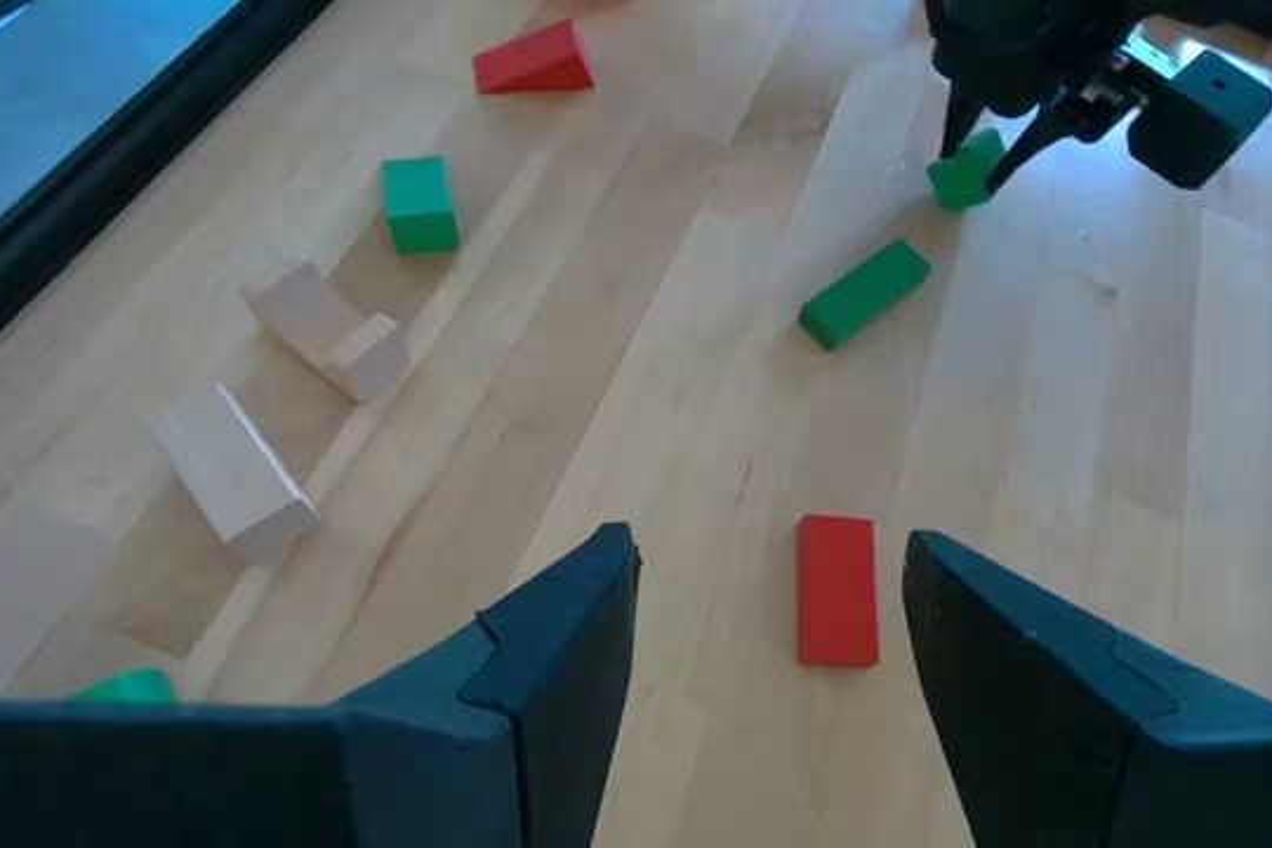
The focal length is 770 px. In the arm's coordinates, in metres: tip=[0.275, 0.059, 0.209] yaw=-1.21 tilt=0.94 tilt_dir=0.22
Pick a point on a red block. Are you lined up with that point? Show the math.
Red block: pixel (835, 540)
Going straight down, the gripper lands at: (631, 788)
Offset right in the picture: about 0.082 m
Offset up in the picture: about 0.097 m
Picture right, in the arm's axes = (cos(yaw), sin(yaw)) = (cos(-1.21), sin(-1.21)) = (0.353, -0.936)
Picture up, in the arm's axes = (-sin(yaw), cos(yaw)) = (0.936, 0.353)
Move = offset right * picture right + offset up * picture up = 0.082 * (0.353, -0.936) + 0.097 * (0.936, 0.353) = (0.120, -0.043) m
Target = tip + move = (0.275, 0.059) + (0.120, -0.043) = (0.395, 0.016) m
Distance to move = sqrt(0.120^2 + (-0.043)^2) = 0.127 m
Lined up (within 0.02 m)? 0.127 >= 0.02, so no
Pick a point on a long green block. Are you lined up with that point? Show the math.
Long green block: pixel (882, 281)
Going straight down, the gripper lands at: (631, 788)
Offset right in the picture: about 0.115 m
Offset up in the picture: about 0.239 m
Picture right, in the arm's axes = (cos(yaw), sin(yaw)) = (cos(-1.21), sin(-1.21)) = (0.353, -0.936)
Picture up, in the arm's axes = (-sin(yaw), cos(yaw)) = (0.936, 0.353)
Move = offset right * picture right + offset up * picture up = 0.115 * (0.353, -0.936) + 0.239 * (0.936, 0.353) = (0.264, -0.023) m
Target = tip + move = (0.275, 0.059) + (0.264, -0.023) = (0.539, 0.036) m
Distance to move = sqrt(0.264^2 + (-0.023)^2) = 0.265 m
Lined up (within 0.02 m)? 0.265 >= 0.02, so no
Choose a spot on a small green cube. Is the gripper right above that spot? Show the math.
Small green cube: pixel (957, 175)
Going straight down, the gripper lands at: (631, 788)
Offset right in the picture: about 0.161 m
Offset up in the picture: about 0.309 m
Picture right, in the arm's axes = (cos(yaw), sin(yaw)) = (cos(-1.21), sin(-1.21)) = (0.353, -0.936)
Picture up, in the arm's axes = (-sin(yaw), cos(yaw)) = (0.936, 0.353)
Move = offset right * picture right + offset up * picture up = 0.161 * (0.353, -0.936) + 0.309 * (0.936, 0.353) = (0.346, -0.042) m
Target = tip + move = (0.275, 0.059) + (0.346, -0.042) = (0.621, 0.017) m
Distance to move = sqrt(0.346^2 + (-0.042)^2) = 0.349 m
Lined up (within 0.02 m)? 0.349 >= 0.02, so no
